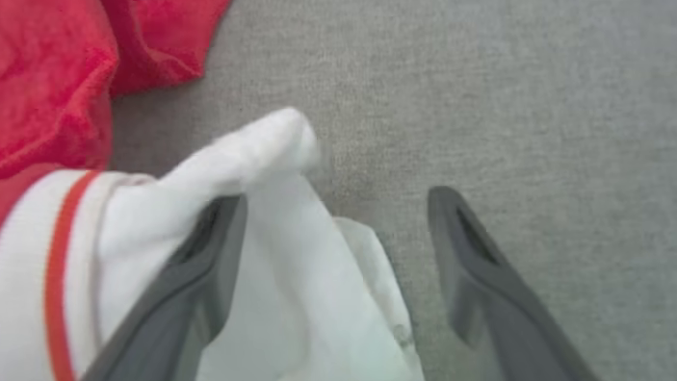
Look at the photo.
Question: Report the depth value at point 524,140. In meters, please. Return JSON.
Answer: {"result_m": 0.155}

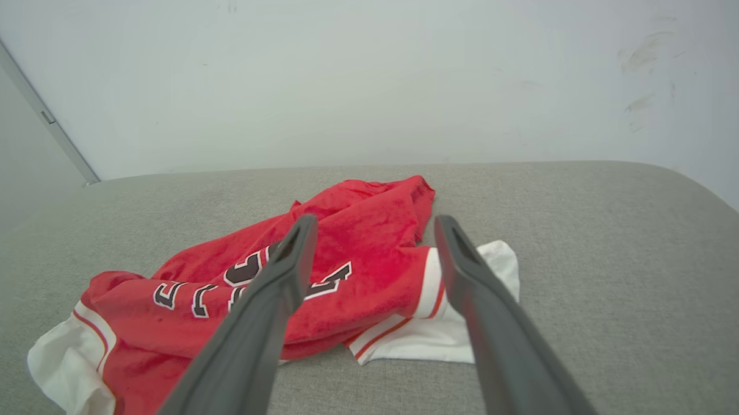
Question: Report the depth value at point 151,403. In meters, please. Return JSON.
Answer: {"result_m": 0.207}

